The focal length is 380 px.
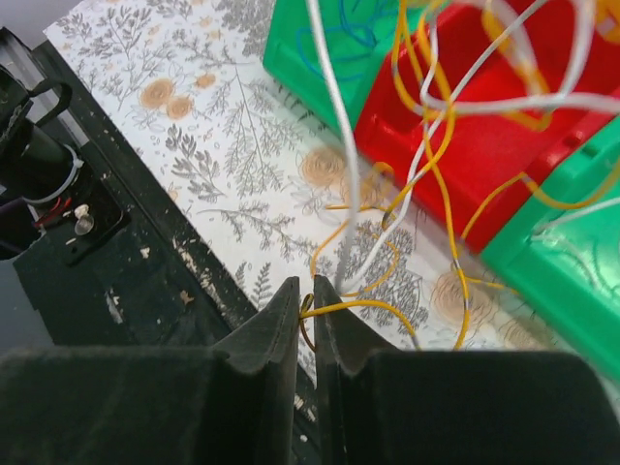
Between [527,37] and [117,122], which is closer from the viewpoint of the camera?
[527,37]

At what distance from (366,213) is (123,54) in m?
0.36

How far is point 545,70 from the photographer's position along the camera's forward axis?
29.5 centimetres

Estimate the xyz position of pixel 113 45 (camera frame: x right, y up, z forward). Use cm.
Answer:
(-23.8, 23.2, 45.5)

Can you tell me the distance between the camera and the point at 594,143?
7.11 inches

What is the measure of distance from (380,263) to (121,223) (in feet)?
0.76

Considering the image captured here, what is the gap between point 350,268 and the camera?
0.890ft

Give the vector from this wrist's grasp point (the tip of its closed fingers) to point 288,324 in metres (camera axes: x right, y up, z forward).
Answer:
(-0.005, -0.005, -0.044)

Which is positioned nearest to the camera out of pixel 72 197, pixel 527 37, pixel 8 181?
pixel 527 37

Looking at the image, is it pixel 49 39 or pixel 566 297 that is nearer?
pixel 566 297

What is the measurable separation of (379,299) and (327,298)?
5.77 inches

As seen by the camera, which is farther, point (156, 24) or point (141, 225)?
point (156, 24)

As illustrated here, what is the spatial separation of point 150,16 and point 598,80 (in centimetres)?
47.1

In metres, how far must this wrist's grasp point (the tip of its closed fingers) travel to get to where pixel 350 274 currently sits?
0.12

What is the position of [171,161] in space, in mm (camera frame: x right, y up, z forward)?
(-129, 70, 354)

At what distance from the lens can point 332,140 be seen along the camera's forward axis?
318 millimetres

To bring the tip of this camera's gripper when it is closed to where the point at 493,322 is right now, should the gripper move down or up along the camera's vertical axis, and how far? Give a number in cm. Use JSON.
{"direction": "down", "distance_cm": 3.4}

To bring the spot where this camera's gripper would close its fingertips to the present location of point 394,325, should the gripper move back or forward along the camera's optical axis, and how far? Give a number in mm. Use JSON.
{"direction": "forward", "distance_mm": 99}

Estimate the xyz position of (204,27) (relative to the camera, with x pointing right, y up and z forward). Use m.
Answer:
(-0.119, 0.235, 0.425)

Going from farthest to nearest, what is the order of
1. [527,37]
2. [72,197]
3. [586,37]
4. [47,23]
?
[47,23] → [72,197] → [527,37] → [586,37]

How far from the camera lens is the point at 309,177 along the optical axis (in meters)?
0.31

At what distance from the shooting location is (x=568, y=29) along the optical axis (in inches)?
10.51

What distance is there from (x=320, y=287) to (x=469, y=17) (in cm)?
22.3

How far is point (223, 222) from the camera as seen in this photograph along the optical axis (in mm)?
311

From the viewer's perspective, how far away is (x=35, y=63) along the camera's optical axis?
1.615ft

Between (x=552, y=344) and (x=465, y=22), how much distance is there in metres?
0.21

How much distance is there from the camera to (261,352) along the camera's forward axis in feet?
0.25
